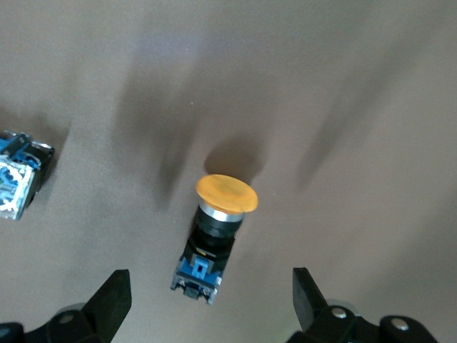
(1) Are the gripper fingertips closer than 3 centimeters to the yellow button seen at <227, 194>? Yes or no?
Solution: No
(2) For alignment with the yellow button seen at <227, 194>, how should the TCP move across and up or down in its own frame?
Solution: Right 0.9 centimeters / up 4.6 centimeters
